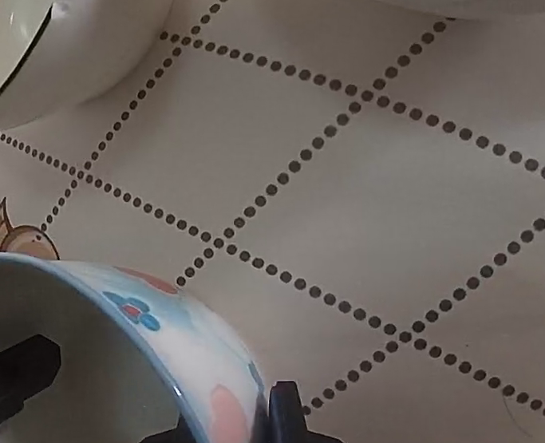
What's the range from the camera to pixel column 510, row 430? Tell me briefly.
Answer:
11.9 centimetres or so.
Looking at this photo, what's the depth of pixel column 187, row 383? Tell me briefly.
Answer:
Approximately 9.0 centimetres.
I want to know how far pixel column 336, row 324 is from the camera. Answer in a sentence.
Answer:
It's roughly 13.8 centimetres from the lens.
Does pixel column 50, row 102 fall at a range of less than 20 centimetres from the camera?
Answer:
Yep
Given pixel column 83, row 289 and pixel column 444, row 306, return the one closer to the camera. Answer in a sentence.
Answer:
Pixel column 83, row 289 is nearer.
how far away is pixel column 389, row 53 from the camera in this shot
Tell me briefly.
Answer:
Approximately 12.9 centimetres.
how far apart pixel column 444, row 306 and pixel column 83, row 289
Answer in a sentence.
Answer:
I'd say 9.1 centimetres.
